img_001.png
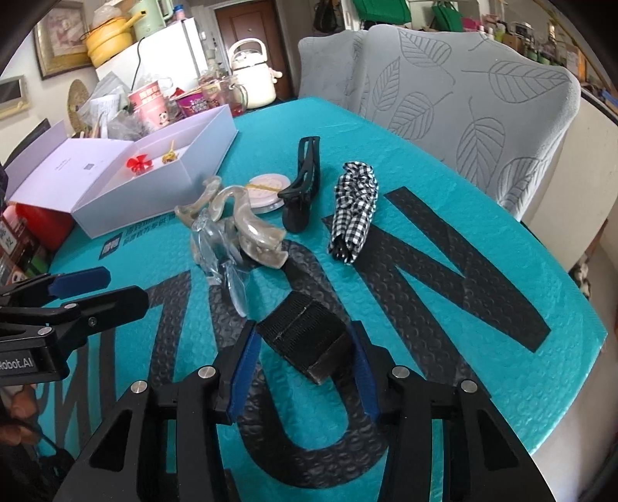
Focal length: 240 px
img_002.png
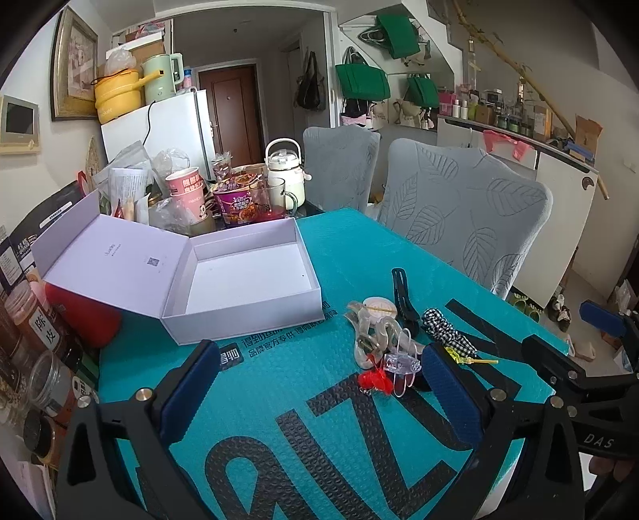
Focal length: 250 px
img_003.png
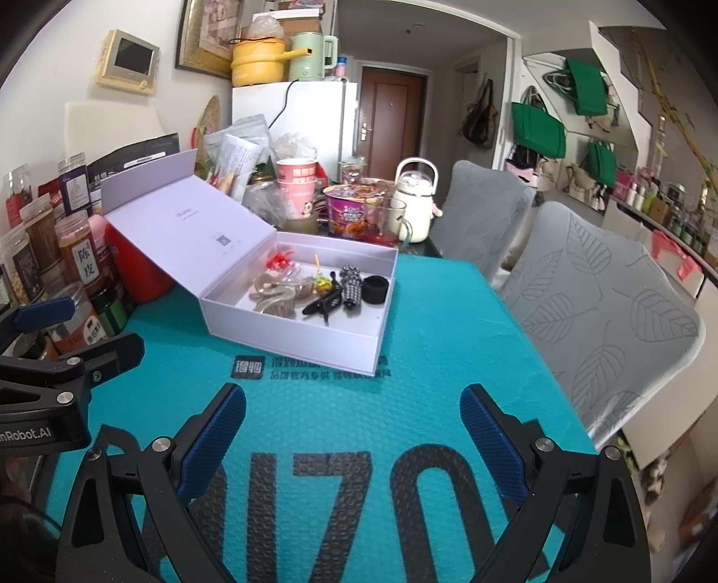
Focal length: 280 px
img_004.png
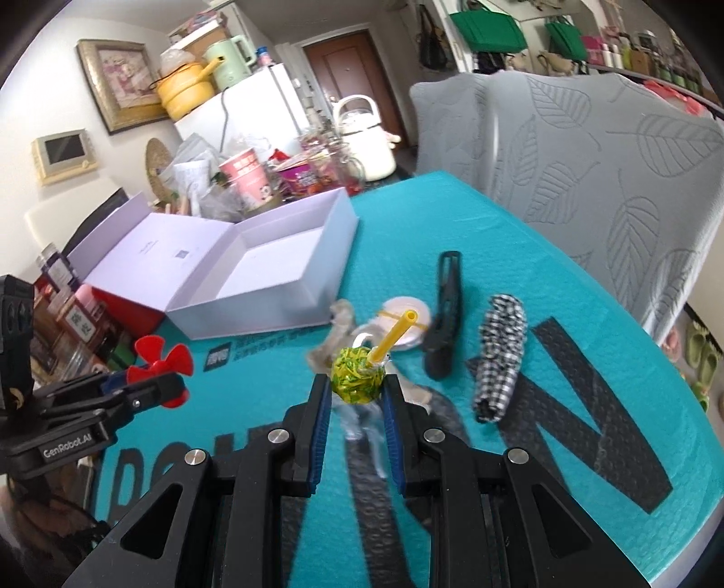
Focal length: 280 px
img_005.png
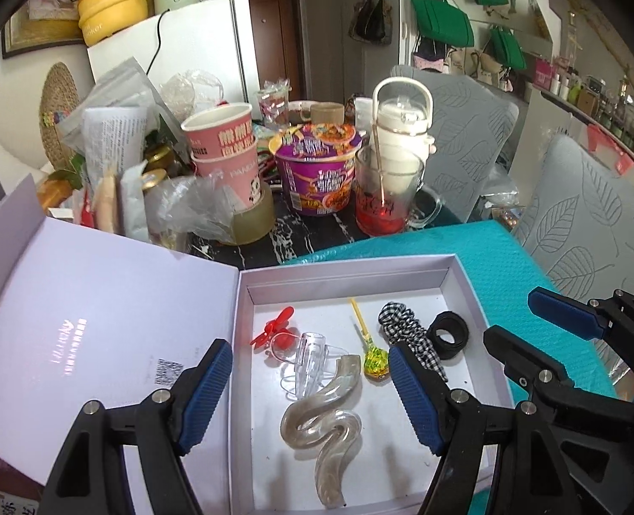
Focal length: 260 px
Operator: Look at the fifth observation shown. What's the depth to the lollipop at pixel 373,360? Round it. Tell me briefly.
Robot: That's 21 centimeters.
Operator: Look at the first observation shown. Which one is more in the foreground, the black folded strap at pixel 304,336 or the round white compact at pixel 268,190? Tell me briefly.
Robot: Should be the black folded strap.
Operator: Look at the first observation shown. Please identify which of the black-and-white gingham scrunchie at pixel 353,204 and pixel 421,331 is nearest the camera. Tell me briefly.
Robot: The nearer one is pixel 421,331.
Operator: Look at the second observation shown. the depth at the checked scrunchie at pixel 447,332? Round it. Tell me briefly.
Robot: 28 centimeters from the camera.
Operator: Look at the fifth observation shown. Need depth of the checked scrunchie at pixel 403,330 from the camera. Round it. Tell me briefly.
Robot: Depth: 23 centimeters.
